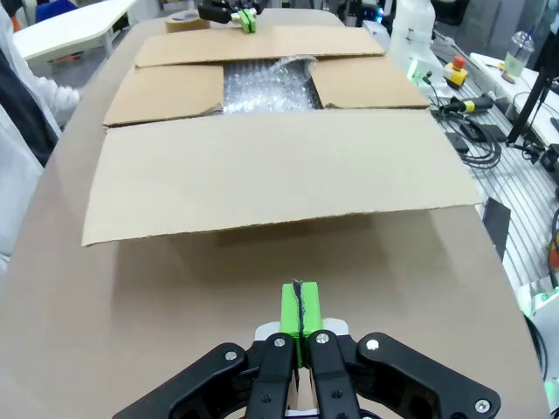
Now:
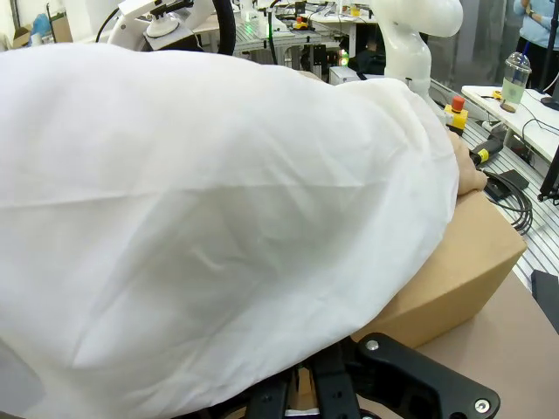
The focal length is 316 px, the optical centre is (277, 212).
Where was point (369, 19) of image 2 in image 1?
out of view
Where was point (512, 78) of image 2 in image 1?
[515, 53]
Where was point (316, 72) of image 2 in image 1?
[349, 23]
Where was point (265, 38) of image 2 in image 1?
out of view
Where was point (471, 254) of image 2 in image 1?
[384, 101]
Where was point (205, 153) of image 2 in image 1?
out of view
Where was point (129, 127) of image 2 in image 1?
out of view
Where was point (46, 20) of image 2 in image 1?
out of view
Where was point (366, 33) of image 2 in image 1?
out of view
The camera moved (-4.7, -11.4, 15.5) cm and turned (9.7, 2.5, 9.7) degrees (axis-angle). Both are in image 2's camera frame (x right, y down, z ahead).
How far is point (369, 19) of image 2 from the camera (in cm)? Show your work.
Same point in image 1: out of view, so can't triangulate
Depth ≈ 193.8 cm
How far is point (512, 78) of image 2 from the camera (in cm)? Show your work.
Same point in image 1: (515, 53)
Lens distortion: too large to triangulate
Depth ≈ 70.4 cm
